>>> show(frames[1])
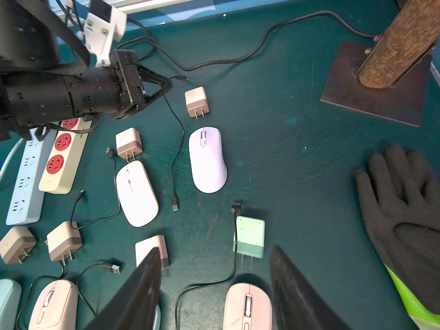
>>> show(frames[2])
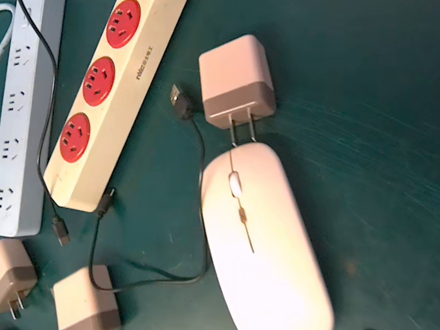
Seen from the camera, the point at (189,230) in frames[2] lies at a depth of 261 mm.
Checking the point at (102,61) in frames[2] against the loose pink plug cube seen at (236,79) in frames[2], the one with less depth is the loose pink plug cube seen at (236,79) in frames[2].
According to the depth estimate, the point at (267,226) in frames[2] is 215 mm from the camera.
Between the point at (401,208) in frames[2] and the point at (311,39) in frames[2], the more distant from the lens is the point at (311,39) in frames[2].
